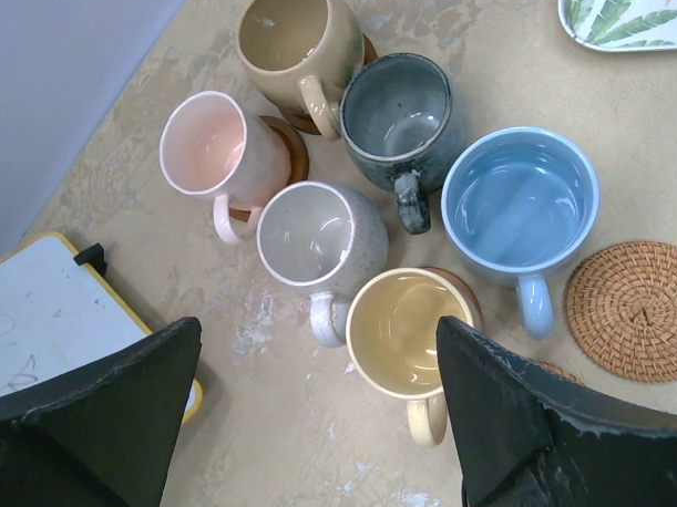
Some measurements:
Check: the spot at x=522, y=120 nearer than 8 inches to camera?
No
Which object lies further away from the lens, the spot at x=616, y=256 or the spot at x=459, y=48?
The spot at x=459, y=48, by depth.
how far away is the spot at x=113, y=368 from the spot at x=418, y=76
About 11.7 inches, straight-line.
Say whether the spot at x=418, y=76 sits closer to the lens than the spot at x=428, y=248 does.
Yes
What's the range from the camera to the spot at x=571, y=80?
Maybe 13.5 inches.
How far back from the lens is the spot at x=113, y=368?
It's 3.8 inches away.
